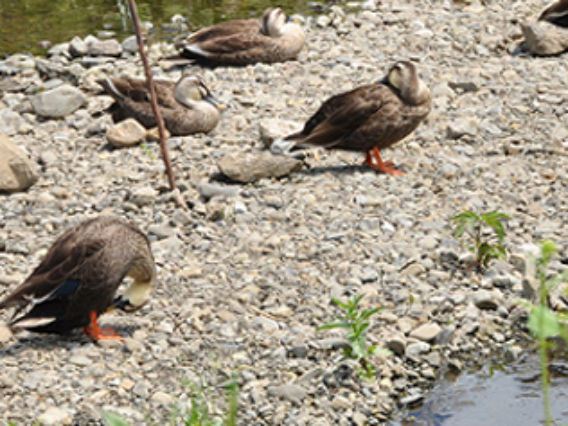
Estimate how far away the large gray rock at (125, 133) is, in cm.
1660.9
